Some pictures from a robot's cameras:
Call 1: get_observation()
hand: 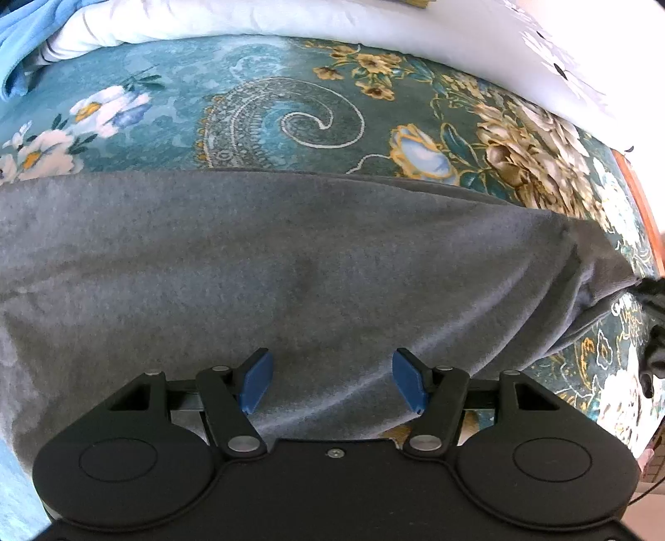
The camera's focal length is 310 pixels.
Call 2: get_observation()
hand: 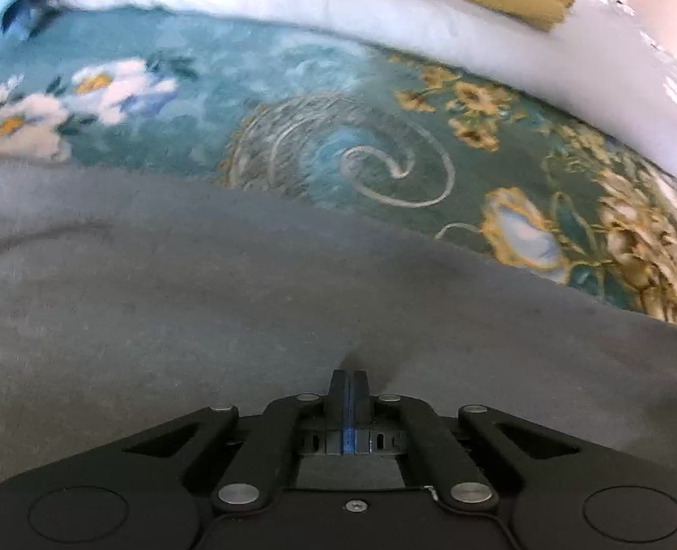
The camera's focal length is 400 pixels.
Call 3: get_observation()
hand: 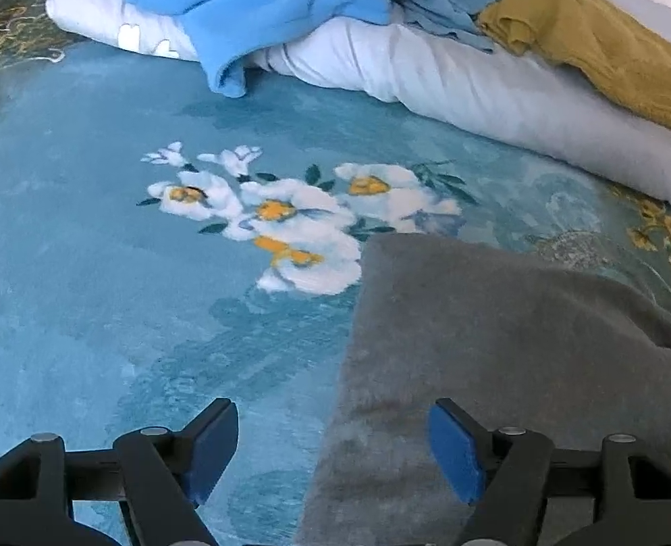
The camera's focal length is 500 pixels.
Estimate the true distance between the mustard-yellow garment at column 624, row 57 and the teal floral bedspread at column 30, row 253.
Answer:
Around 64.1cm
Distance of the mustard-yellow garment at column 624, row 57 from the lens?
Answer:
Around 49.9cm
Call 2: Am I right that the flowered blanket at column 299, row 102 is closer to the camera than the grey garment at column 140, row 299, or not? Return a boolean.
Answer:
False
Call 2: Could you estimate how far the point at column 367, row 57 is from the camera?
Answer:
Around 31.3cm
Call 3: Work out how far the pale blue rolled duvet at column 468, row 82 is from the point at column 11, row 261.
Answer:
Around 40.2cm
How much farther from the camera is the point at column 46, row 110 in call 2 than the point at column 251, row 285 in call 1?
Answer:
4.0cm
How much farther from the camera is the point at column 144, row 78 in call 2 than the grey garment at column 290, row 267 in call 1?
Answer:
6.2cm
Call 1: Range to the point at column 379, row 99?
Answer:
Around 28.8cm
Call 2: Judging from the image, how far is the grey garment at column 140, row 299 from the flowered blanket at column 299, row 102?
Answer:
Around 17.8cm
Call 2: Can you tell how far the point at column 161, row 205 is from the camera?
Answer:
Around 19.2cm
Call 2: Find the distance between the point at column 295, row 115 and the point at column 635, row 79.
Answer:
Around 49.0cm
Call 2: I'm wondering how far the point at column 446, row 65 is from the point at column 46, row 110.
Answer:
Around 35.1cm
